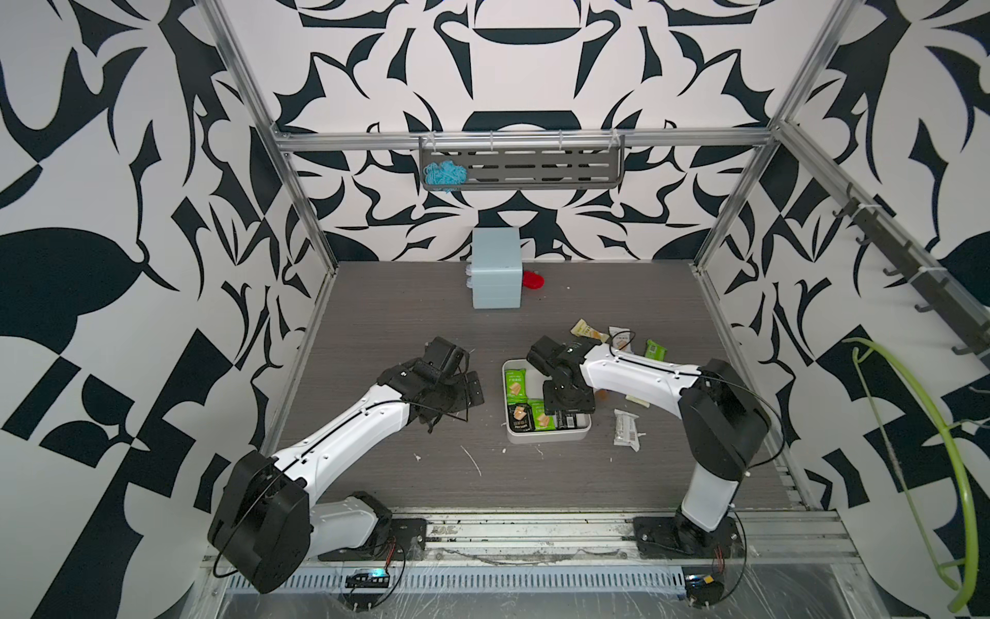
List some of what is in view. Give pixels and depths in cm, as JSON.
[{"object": "clear wrapped snack packet", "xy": [627, 435], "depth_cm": 87.1}, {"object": "green hose", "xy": [939, 564], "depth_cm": 55.0}, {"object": "black hook rail", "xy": [905, 258], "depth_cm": 60.2}, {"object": "blue crumpled cloth", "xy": [448, 175], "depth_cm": 92.4}, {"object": "black cookie packet", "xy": [520, 421], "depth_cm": 87.3}, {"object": "red small object", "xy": [531, 280], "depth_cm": 117.5}]
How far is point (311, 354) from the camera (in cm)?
102.6
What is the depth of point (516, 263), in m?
0.998
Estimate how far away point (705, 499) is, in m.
0.591
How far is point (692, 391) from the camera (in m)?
0.495
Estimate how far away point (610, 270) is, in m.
1.221
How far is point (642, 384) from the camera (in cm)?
54.9
